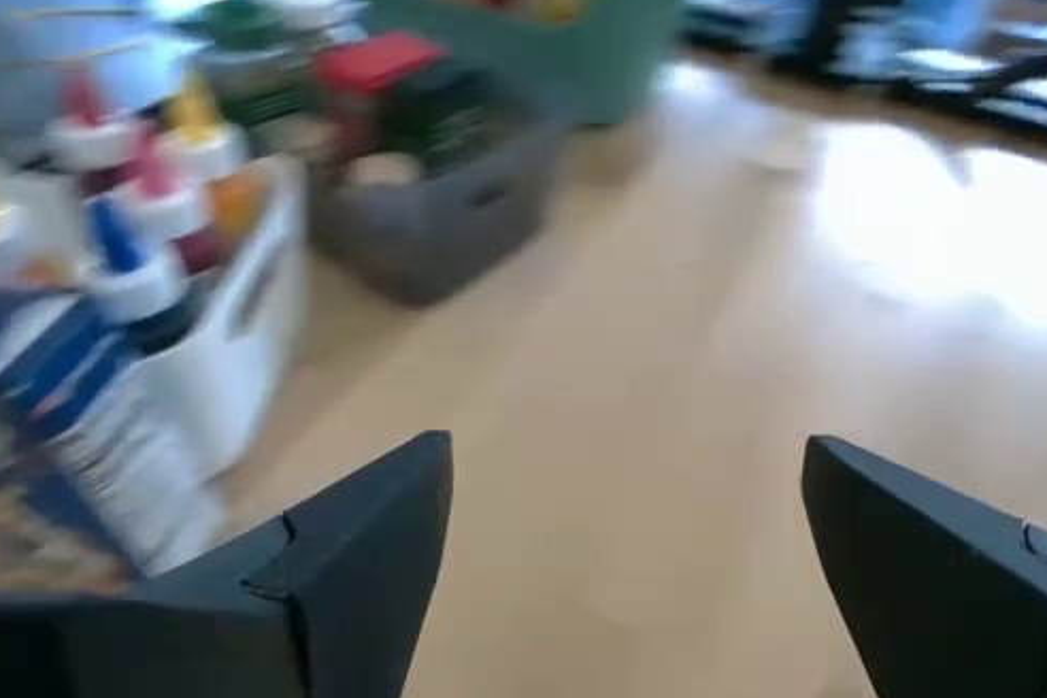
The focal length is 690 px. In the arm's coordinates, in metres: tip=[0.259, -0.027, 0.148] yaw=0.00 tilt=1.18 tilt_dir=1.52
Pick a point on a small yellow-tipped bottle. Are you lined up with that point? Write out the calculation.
Small yellow-tipped bottle: pixel (207, 143)
Going straight down, the gripper lands: below the image
Offset right in the image ≈ -0.153 m
Offset up in the image ≈ 0.201 m
Image right, in the arm's axes = (cos(yaw), sin(yaw)) = (cos(0.00), sin(0.00)) = (1.000, 0.000)
Image up, in the arm's axes = (-sin(yaw), cos(yaw)) = (0.000, 1.000)
Move = offset right * image right + offset up * image up = -0.153 * (1.000, 0.000) + 0.201 * (0.000, 1.000) = (-0.153, 0.201) m
New position = tip + move = (0.259, -0.027) + (-0.153, 0.201) = (0.106, 0.174) m
Length of the move = sqrt((-0.153)^2 + 0.201^2) = 0.253 m
Lined up (within 0.02 m)? 0.253 >= 0.02, so no
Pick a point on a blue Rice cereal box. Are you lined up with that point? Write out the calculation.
Blue Rice cereal box: pixel (41, 494)
Going straight down, the gripper lands: below the image
Offset right in the image ≈ -0.151 m
Offset up in the image ≈ 0.049 m
Image right, in the arm's axes = (cos(yaw), sin(yaw)) = (cos(0.00), sin(0.00)) = (1.000, 0.000)
Image up, in the arm's axes = (-sin(yaw), cos(yaw)) = (0.000, 1.000)
Move = offset right * image right + offset up * image up = -0.151 * (1.000, 0.000) + 0.049 * (0.000, 1.000) = (-0.151, 0.049) m
New position = tip + move = (0.259, -0.027) + (-0.151, 0.049) = (0.108, 0.022) m
Length of the move = sqrt((-0.151)^2 + 0.049^2) = 0.159 m
Lined up (within 0.02 m)? 0.159 >= 0.02, so no
